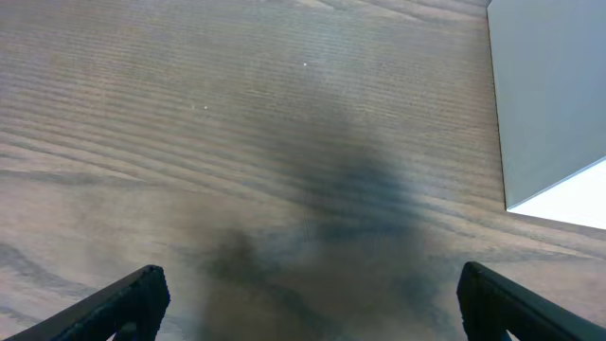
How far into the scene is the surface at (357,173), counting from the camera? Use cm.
19.3 centimeters

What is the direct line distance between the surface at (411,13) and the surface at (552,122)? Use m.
0.153 meters

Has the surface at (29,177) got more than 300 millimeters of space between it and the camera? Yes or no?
no

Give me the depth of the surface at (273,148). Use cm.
20.0 centimeters

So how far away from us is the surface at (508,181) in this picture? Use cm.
18.6 centimeters

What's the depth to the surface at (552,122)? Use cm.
15.7 centimeters

